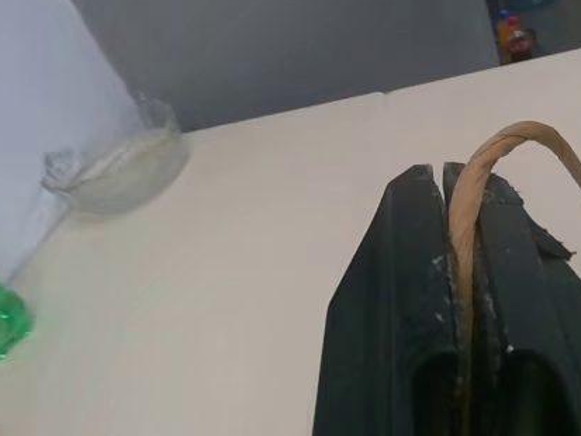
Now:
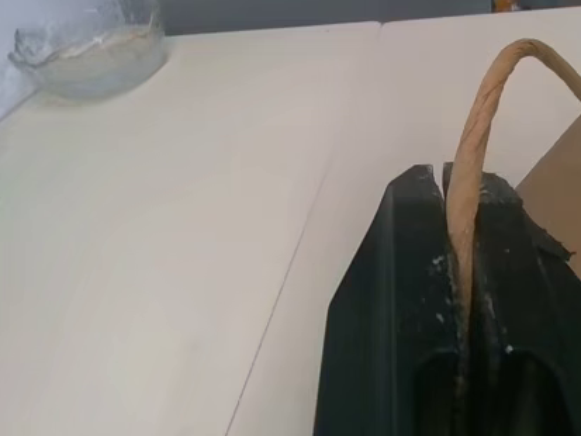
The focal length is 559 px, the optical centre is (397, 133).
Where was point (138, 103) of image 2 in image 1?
[166, 209]
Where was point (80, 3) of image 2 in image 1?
[101, 113]
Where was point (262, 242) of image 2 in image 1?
[298, 349]
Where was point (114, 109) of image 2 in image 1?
[144, 218]
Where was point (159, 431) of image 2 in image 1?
out of view
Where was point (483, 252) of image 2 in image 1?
on the gripper
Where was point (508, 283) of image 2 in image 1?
on the gripper
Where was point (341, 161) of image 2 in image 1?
hidden
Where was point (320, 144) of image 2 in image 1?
[341, 234]
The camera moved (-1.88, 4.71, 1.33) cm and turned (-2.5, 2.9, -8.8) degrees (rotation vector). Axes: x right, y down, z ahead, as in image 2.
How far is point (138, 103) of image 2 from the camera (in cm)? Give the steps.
Match in image 1: (166, 209)
Lens distortion: small
Without the rotation = (166, 209) rotated by (2.5, -2.9, 8.8) degrees = (126, 147)
Parallax in y = 147 - 103 = 44 px
Pixels from centre = 147 - 133 = 14 px
Depth = (focal length · move down - pixels from centre · move ahead) / parallax = (559 · 4.71 - 14 · 1.33) / 44 = (2632.89 - 18.62) / 44 = 2614.27 / 44 = 59.4 cm
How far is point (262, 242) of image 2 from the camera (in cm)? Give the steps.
Match in image 1: (298, 349)
Lens distortion: small
Without the rotation = (298, 349) rotated by (2.5, -2.9, 8.8) degrees = (240, 304)
Parallax in y = 304 - 242 = 62 px
Pixels from centre = 304 - 133 = 171 px
Depth = (focal length · move down - pixels from centre · move ahead) / parallax = (559 · 4.71 - 171 · 1.33) / 62 = (2632.89 - 227.43) / 62 = 2405.46 / 62 = 38.8 cm
